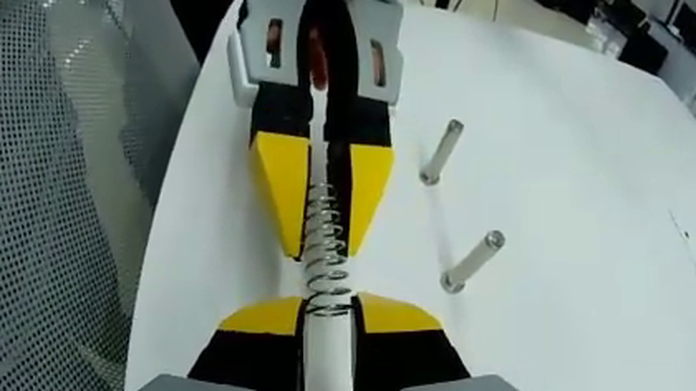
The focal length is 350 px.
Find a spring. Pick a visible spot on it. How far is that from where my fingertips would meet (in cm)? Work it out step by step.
Where the fingertips would meet: at (326, 307), depth ≈ 12.5 cm
Spring: at (323, 246), depth ≈ 13.0 cm
Ahead = object depth - fingertip depth = 13.0 - 12.5 = 0.5 cm
Right of the fingertips ≈ -0.1 cm
Down from the fingertips ≈ -2.4 cm
Straight-line distance = sqrt(ahead^2 + right^2 + down^2) = sqrt(0.5^2 + (-0.1)^2 + (-2.4)^2) = 2.5 cm
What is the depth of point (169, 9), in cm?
30.6
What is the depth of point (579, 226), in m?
0.249
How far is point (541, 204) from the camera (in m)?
0.263
